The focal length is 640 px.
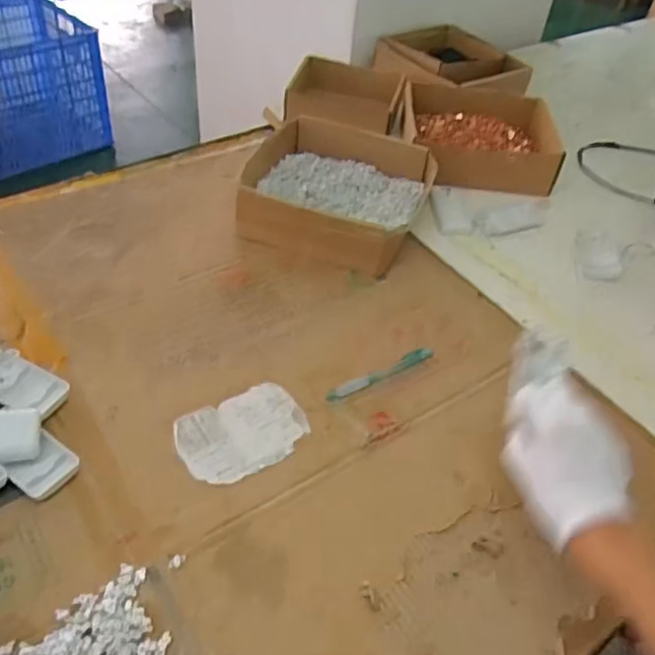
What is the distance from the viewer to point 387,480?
1.812ft

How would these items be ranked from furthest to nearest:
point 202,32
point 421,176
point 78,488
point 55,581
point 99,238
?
point 202,32 → point 421,176 → point 99,238 → point 78,488 → point 55,581

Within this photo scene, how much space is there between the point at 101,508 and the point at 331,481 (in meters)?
0.190

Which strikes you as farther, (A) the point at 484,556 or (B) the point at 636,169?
(B) the point at 636,169

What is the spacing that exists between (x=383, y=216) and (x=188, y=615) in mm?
497

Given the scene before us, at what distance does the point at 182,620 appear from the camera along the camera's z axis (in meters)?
0.463

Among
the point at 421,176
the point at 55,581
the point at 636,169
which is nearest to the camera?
the point at 55,581

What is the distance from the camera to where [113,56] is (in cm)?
235.3

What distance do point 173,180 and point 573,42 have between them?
0.867 metres

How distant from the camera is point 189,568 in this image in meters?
0.488

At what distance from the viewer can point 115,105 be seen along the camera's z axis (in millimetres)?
2327

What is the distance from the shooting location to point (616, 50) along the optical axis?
1202mm

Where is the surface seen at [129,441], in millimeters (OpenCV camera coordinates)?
(-174, 100, 562)

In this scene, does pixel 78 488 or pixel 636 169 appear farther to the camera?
pixel 636 169

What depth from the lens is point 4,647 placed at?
0.437m

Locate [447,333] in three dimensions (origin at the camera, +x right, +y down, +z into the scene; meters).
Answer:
(0.130, 0.007, 0.690)

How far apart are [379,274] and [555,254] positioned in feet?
0.743

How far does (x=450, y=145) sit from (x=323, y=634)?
64.4cm

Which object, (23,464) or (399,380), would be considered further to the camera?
(399,380)

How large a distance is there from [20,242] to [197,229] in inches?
7.87

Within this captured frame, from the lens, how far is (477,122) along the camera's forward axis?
0.913m

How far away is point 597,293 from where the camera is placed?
73.5cm

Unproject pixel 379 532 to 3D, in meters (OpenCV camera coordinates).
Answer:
(0.042, 0.167, 0.519)
